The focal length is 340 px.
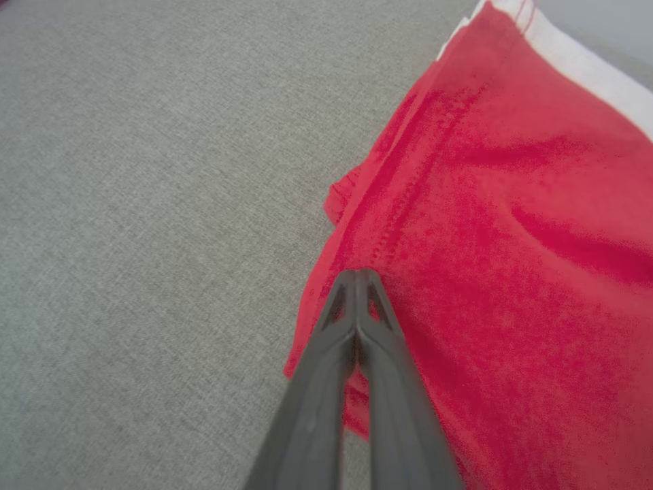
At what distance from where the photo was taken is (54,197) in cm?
18.8

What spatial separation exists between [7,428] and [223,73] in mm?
202

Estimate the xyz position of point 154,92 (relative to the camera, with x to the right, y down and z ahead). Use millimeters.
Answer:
(-94, -84, 202)

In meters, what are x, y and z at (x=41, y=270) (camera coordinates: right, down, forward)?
(-0.136, 0.013, 0.173)

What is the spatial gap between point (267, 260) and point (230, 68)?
0.395ft

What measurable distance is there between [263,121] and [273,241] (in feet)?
0.22

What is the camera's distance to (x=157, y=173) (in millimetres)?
179

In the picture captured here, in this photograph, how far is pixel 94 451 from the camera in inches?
5.48

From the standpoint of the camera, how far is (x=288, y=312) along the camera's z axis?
140 millimetres

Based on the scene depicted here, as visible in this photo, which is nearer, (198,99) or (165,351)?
(165,351)

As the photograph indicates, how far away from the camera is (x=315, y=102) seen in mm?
181

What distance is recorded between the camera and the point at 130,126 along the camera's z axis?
0.20 metres

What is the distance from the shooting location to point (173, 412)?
0.447ft

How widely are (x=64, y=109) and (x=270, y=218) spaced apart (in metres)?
0.15

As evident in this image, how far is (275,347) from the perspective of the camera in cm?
13.6

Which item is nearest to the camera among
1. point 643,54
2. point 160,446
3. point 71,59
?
point 160,446

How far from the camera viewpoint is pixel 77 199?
0.602 ft

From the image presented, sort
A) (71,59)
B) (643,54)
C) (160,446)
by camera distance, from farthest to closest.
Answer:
(71,59), (643,54), (160,446)

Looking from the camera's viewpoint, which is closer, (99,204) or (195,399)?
(195,399)

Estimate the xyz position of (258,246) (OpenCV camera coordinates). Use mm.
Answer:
(-29, 1, 153)

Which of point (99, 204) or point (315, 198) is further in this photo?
point (99, 204)

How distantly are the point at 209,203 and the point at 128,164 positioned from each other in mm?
53

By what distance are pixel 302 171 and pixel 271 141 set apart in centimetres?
2.5
